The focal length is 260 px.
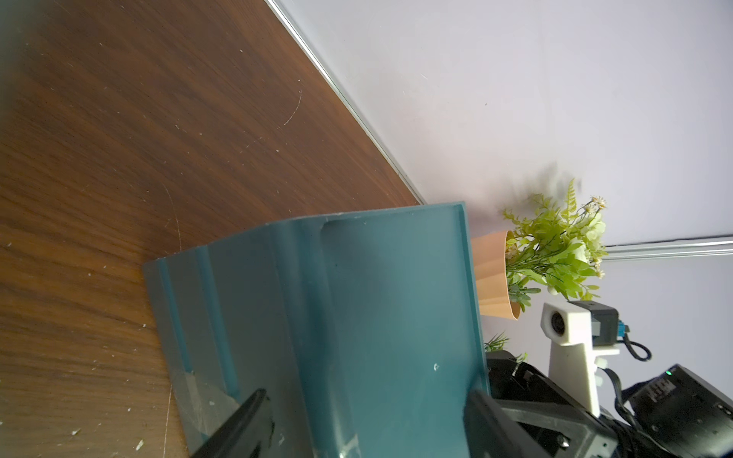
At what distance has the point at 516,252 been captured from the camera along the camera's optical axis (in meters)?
0.578

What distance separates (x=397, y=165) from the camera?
0.592 m

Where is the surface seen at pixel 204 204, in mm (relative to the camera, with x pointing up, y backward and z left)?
(45, -271, 172)

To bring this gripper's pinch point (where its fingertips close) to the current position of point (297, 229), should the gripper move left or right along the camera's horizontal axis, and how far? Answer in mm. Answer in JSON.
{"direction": "left", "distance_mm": 24}

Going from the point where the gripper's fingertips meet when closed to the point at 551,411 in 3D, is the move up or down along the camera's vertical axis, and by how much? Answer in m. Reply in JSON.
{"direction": "down", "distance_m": 0.064}

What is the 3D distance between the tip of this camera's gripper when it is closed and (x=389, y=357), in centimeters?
2.3

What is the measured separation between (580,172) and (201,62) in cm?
64.2

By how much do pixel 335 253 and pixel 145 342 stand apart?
0.237 metres

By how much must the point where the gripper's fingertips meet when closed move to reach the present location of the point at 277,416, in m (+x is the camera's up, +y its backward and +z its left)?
(-0.013, -0.010, 0.037)

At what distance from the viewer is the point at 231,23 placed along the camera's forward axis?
1.032 feet

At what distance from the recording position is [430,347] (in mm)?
143

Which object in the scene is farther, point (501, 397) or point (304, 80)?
point (304, 80)

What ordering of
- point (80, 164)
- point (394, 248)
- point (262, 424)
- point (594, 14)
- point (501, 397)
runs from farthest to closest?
point (594, 14), point (501, 397), point (80, 164), point (394, 248), point (262, 424)

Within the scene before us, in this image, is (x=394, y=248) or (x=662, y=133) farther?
(x=662, y=133)

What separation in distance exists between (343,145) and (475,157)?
27.7 centimetres

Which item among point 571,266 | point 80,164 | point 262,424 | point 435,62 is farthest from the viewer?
point 571,266

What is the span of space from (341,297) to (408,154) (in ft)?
1.721

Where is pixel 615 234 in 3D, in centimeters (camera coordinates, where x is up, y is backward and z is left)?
(3.7, -62.6, -61.0)

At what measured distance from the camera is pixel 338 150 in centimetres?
44.5

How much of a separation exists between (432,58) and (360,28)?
0.114 m

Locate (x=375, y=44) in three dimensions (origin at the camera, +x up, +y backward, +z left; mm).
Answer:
(291, -390, -13)

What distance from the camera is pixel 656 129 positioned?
400 mm

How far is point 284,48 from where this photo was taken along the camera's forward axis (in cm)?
37.4

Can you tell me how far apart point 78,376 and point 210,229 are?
0.145 meters

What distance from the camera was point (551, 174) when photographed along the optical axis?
0.522 m

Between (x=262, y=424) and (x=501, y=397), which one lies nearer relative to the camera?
(x=262, y=424)

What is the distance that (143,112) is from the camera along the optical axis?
239mm
